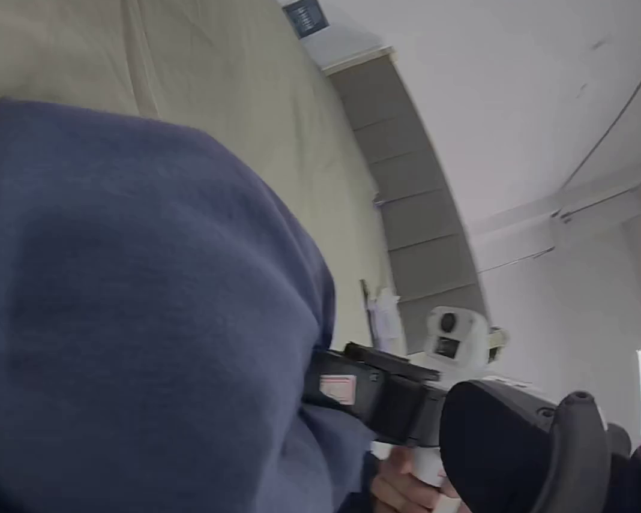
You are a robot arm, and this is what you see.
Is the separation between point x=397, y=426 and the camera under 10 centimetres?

No

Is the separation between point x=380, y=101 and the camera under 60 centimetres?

No

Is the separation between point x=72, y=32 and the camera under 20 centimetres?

Yes

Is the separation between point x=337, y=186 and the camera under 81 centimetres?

Yes

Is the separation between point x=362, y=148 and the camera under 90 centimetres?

No

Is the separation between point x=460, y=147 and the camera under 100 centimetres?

No

